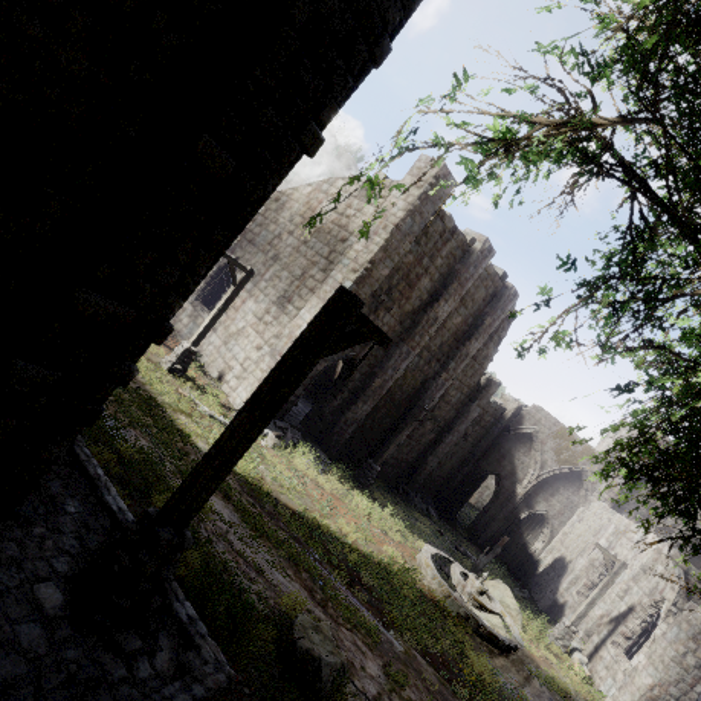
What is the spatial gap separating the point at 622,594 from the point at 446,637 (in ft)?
47.4

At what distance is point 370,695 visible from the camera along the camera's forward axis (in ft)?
30.4

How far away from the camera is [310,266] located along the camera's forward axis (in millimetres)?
20604

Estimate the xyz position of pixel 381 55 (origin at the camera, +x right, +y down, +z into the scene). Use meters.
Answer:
(0.36, -3.55, 5.75)

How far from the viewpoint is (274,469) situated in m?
16.2

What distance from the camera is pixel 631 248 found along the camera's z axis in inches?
149

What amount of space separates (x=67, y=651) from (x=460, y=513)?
126 ft

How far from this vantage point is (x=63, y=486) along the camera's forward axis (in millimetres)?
7167

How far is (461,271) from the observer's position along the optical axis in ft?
72.4

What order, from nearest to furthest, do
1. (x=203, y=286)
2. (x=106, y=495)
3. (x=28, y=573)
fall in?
(x=28, y=573)
(x=106, y=495)
(x=203, y=286)

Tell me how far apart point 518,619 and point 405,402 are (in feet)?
34.3

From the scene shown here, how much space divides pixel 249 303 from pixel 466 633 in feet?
48.9

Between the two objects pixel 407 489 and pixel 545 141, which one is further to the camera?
pixel 407 489

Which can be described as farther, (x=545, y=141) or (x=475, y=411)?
(x=475, y=411)

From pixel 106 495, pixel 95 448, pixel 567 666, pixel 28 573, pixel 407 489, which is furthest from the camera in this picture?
pixel 407 489

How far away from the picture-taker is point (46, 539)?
6.15 m

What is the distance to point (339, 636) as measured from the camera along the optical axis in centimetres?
1028

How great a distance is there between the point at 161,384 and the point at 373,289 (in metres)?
8.73

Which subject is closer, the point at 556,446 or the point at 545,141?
the point at 545,141

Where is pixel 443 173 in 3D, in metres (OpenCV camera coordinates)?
(3.50, -6.75, 18.40)

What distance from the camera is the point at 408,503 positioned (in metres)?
28.4

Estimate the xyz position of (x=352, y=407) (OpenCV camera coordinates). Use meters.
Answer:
(0.02, 2.54, 22.48)

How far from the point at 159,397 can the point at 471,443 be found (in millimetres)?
23195
